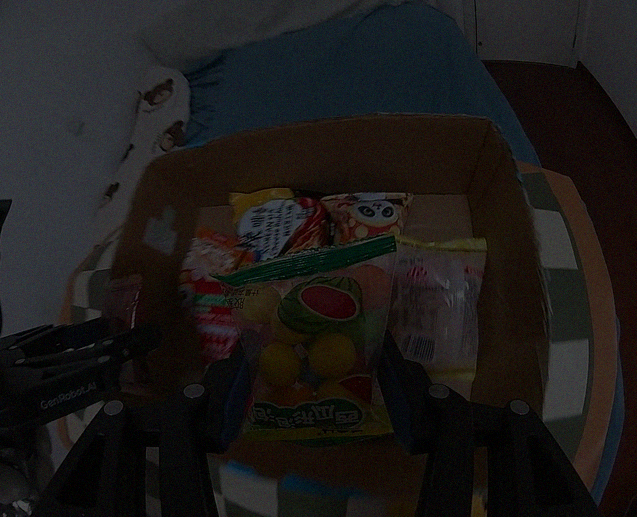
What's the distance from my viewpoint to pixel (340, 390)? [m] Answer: 0.096m
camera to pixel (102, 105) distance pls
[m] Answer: 0.898m
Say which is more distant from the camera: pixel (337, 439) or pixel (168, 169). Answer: pixel (168, 169)
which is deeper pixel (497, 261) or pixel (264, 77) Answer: pixel (264, 77)
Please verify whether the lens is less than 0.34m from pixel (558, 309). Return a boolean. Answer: true
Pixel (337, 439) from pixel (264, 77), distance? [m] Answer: 1.234m
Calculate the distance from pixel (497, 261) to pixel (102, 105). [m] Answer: 1.541m
